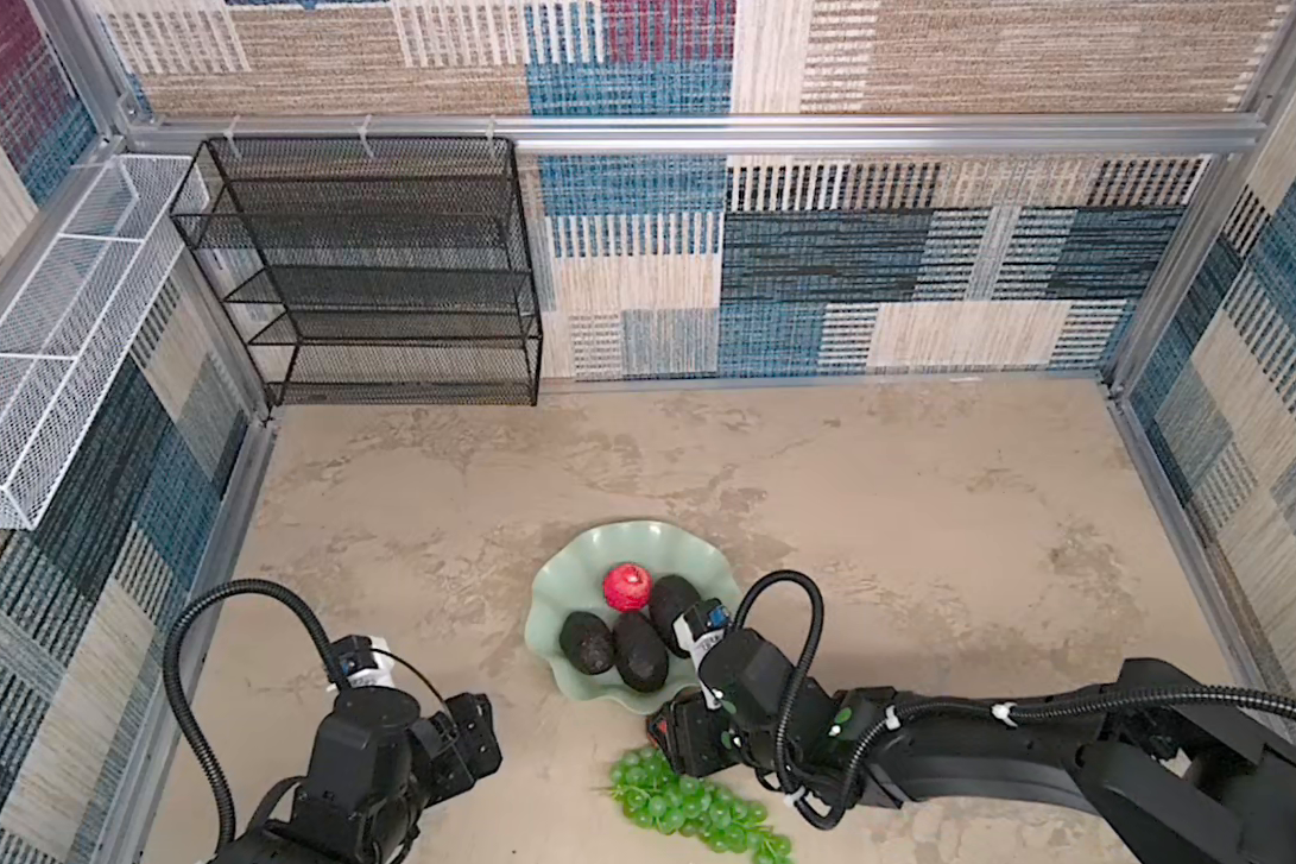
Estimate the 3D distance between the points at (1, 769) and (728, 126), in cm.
93.3
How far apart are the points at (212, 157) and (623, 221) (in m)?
0.450
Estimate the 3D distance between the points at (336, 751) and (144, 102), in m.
0.753
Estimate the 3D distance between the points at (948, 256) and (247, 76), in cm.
82.2
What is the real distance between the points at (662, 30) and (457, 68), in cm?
21.3
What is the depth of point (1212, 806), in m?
0.466
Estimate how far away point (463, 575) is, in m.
1.043
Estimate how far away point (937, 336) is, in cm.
122.9
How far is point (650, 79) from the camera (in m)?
0.941
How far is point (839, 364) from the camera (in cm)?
126.8
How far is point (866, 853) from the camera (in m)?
0.844
